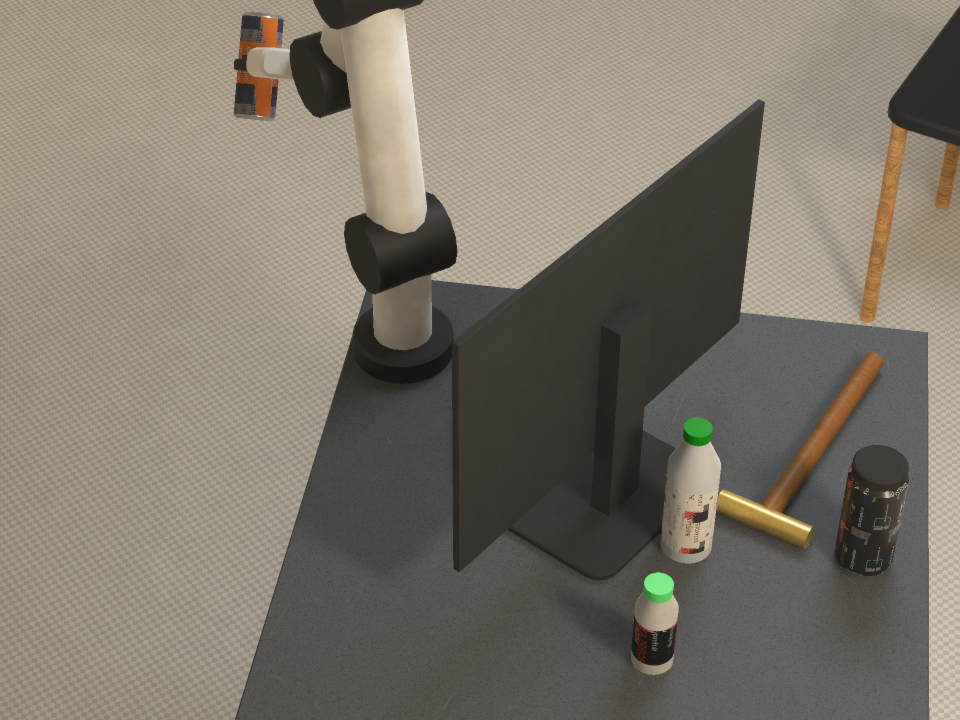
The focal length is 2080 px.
Estimate how far from the lens the surface at (x=925, y=709) is. In meters, please.
2.13
The hammer at (x=801, y=465) is less than 1 meter from camera, true? Return a boolean.
False
Could you estimate how far the surface at (x=858, y=454) is from the camera, in meters?
2.20
Which lies at the greater depth: the can at (x=249, y=86) or the bottle at (x=691, y=495)?
can
how far is it the jar at (x=872, y=510) to the hammer at (x=801, y=465)
In meters, please.
0.18
Is the jar at (x=872, y=510) less than 3 meters away from where the picture was taken? Return a boolean.
True
what is the distance from camera to the surface at (x=505, y=292) minus the distance to the surface at (x=359, y=577)
In meters, please.
0.35
